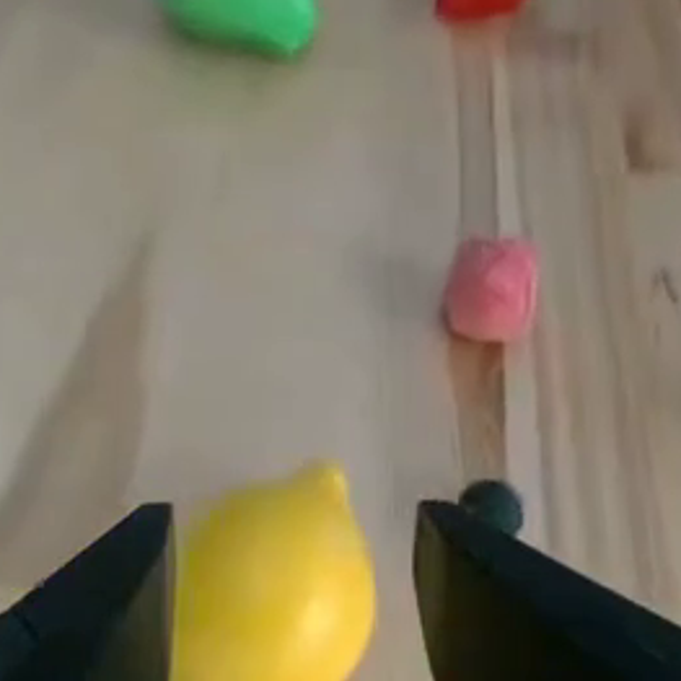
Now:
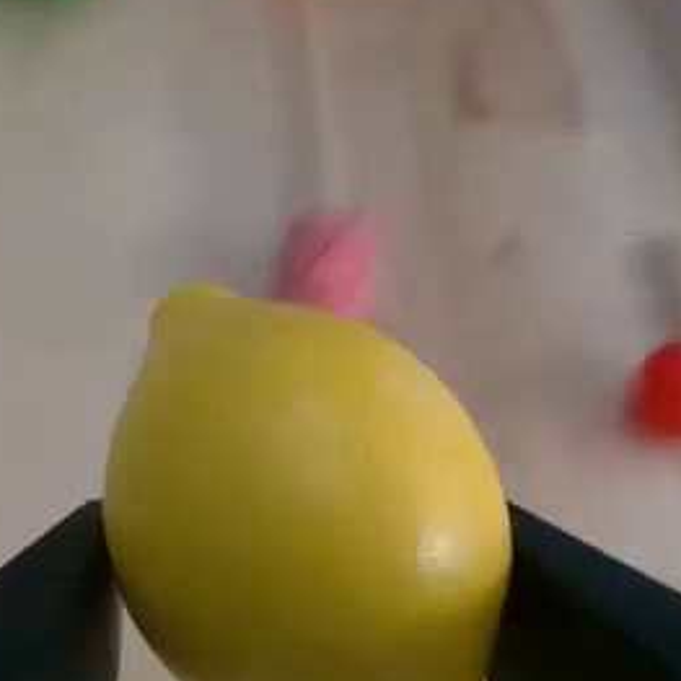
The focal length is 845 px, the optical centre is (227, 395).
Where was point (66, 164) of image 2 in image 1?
[277, 189]
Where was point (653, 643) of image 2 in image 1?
on the gripper
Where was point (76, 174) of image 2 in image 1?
[285, 198]
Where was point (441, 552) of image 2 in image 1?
moved
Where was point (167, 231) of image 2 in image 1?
[358, 248]
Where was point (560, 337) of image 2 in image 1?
out of view
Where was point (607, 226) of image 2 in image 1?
out of view
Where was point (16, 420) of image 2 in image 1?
[224, 383]
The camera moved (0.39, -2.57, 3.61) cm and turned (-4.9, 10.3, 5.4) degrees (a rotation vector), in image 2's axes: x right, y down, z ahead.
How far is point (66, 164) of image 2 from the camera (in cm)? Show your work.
Same point in image 1: (277, 189)
Lens distortion: small
Without the rotation = (277, 189) rotated by (4.9, -10.3, -5.4) degrees = (100, 112)
Disparity in y = 112 - 164 = -52 px
Pixels from centre = 112 - 395 = -283 px
Depth = (focal length · move down - pixels from centre · move ahead) / disparity = (845 · (-2.57) - (-283) · 3.61) / (-52) = (-2171.65 - (-1021.63)) / (-52) = -1150.02 / (-52) = 22.1 cm
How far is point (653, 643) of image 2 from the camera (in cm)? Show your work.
Same point in image 1: it moves with the camera, so can't triangulate
Depth ≈ 6.7 cm
